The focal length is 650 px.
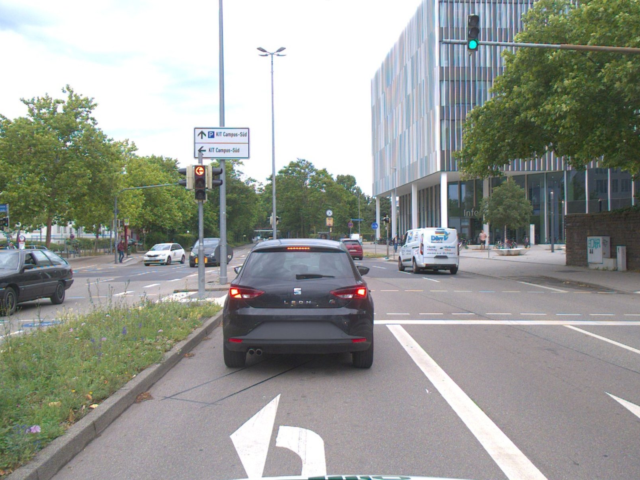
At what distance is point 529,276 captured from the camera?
25323 millimetres

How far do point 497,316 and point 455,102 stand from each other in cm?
6107

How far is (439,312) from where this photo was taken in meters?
12.9

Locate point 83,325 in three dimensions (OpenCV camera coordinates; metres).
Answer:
(-3.43, 1.18, 9.41)

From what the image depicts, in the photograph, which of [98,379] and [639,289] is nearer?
[98,379]

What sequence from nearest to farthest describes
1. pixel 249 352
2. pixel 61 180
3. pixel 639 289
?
pixel 249 352 < pixel 639 289 < pixel 61 180

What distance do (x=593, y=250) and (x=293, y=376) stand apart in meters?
24.3

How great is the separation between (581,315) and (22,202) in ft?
132

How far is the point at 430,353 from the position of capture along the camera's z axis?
8.46 m

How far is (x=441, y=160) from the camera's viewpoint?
231 ft

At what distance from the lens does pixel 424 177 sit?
78538mm

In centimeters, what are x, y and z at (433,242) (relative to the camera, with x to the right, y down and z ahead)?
(489, 10, 2793)

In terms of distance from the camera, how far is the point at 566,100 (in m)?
19.5

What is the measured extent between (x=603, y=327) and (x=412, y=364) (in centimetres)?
480

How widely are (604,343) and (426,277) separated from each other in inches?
652

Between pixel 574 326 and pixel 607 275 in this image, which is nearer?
pixel 574 326

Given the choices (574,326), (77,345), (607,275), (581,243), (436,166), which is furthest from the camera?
(436,166)

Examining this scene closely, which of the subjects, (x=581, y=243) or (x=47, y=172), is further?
(x=47, y=172)

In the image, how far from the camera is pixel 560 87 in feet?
66.7

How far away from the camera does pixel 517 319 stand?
466 inches

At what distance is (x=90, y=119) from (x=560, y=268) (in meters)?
37.4

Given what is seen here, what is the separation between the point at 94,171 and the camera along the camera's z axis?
158 ft

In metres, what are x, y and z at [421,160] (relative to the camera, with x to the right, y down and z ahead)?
(12.20, -9.07, 77.42)
